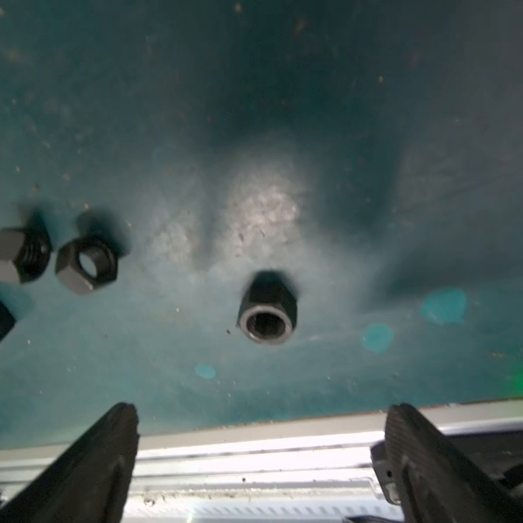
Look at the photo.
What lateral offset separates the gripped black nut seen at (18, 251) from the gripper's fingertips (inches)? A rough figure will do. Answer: In the left-right direction, the gripped black nut seen at (18, 251) is displaced from the claw by 3 inches left.
